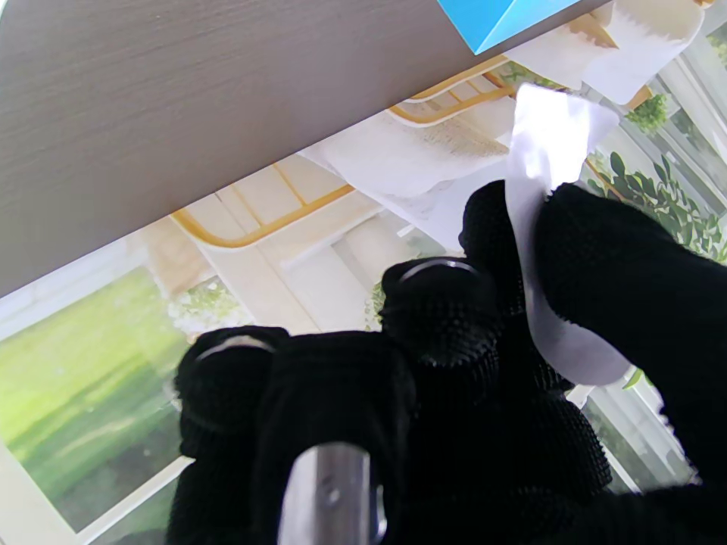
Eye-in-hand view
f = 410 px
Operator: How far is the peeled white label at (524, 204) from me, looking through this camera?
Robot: That's 8.9 centimetres.
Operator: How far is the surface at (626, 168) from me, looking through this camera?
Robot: That's 57.9 centimetres.
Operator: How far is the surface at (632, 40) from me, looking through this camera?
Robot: That's 66.8 centimetres.
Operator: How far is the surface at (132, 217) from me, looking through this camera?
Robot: That's 41.8 centimetres.
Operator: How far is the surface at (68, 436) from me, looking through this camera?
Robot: That's 39.8 centimetres.
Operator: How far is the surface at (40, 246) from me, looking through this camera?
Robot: That's 36.8 centimetres.
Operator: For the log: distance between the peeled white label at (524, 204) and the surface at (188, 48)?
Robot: 23.9 centimetres or so.
